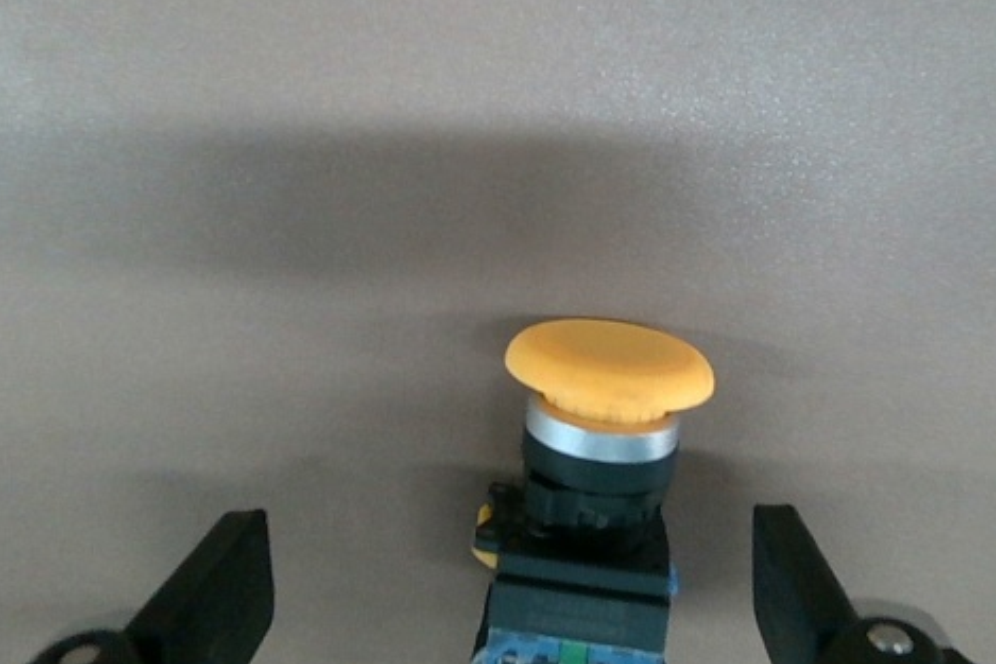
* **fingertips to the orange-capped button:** right 0.02 m; up 0.03 m; back 0.00 m
